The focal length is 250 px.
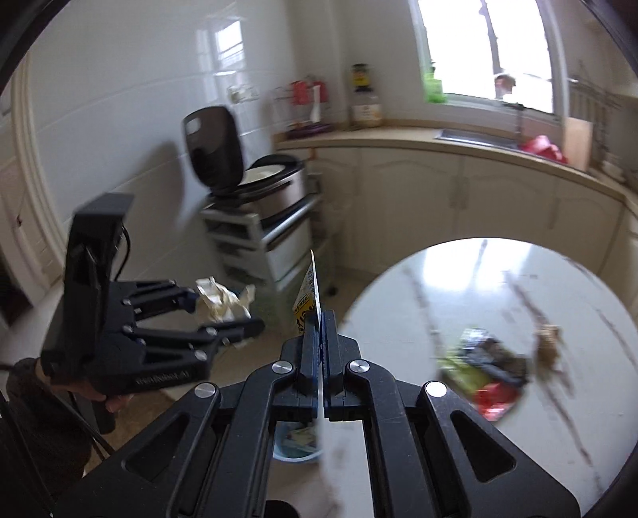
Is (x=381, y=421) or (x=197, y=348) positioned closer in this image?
(x=381, y=421)

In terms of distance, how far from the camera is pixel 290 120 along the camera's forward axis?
1.127 m

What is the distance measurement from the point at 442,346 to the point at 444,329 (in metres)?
0.025

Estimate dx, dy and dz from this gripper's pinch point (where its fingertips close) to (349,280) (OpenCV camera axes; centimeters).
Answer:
(17.6, 9.4, 123.0)

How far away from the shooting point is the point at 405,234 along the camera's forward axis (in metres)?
1.046

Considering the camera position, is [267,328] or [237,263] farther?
[267,328]

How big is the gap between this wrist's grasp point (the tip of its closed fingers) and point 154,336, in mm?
117

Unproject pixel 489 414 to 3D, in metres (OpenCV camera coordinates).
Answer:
(0.166, 0.152, 0.157)

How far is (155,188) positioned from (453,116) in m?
1.492

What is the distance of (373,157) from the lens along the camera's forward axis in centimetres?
92.5

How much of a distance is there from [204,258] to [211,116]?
1.849 ft

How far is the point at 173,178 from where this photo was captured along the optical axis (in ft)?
2.397

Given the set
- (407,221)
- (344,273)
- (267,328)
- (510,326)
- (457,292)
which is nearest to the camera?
(510,326)

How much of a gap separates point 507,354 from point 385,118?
1428 millimetres

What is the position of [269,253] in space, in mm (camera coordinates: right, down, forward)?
(-164, -14, 841)

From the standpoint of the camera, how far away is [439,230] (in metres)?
0.948

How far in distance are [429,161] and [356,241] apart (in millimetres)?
541

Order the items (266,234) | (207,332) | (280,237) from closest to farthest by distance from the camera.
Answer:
1. (207,332)
2. (266,234)
3. (280,237)

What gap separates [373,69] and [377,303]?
1404mm

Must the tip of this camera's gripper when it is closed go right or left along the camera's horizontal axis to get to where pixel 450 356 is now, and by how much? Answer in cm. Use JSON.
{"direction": "right", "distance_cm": 14.6}

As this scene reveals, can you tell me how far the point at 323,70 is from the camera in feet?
3.601

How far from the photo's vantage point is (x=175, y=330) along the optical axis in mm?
832

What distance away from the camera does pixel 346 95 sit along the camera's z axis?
1.180 meters

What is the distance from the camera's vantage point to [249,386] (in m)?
0.068

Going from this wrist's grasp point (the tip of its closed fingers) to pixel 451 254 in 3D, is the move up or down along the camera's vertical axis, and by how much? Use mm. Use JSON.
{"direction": "up", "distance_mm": 42}

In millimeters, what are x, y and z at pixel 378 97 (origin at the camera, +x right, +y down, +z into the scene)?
(359, -934, 1193)

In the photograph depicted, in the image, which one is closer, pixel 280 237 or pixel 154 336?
pixel 154 336
